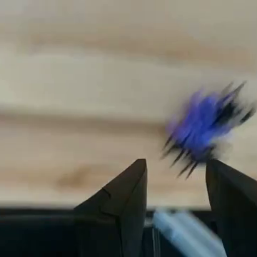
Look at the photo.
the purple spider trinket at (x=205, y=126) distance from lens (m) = 0.130
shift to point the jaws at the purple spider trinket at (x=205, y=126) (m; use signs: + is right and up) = 0.016, 0.011
